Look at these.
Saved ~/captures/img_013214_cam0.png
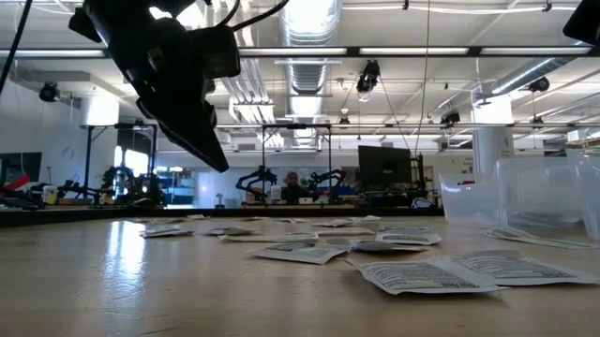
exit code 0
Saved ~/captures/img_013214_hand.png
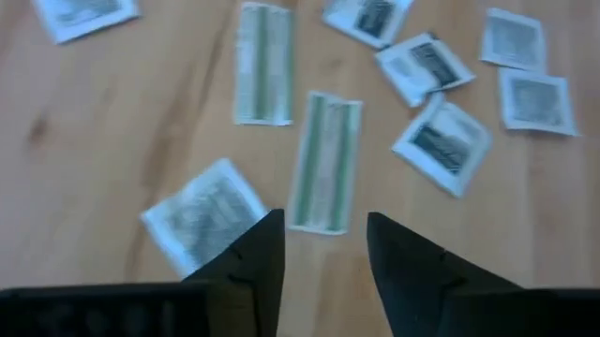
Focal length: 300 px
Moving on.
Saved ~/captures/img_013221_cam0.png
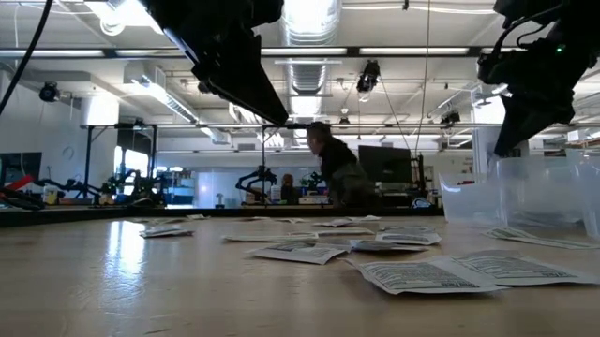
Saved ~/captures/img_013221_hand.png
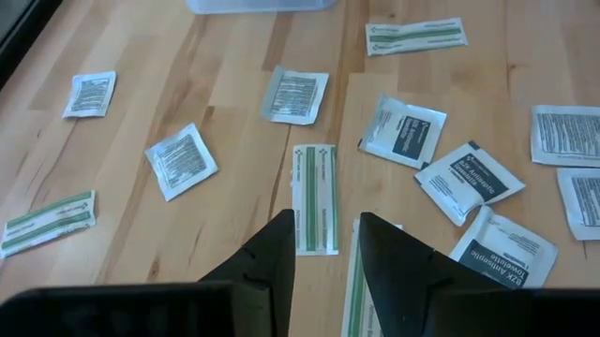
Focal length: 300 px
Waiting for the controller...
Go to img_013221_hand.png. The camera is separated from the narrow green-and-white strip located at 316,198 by 23 centimetres.
